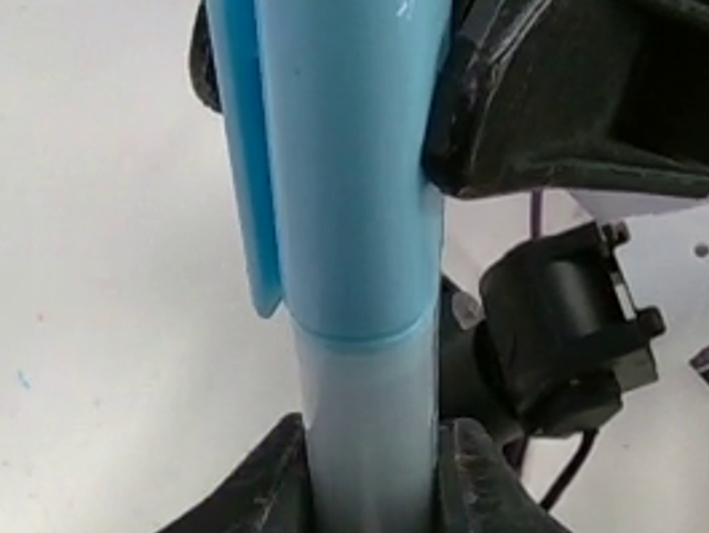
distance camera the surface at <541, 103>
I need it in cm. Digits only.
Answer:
12.7
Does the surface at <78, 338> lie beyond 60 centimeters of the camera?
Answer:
no
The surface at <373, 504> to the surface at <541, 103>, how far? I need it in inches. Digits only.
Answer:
2.1
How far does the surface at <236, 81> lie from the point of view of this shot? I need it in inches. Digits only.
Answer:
4.3
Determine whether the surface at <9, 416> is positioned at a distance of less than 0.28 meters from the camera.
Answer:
no
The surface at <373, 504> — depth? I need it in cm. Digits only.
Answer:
12.1
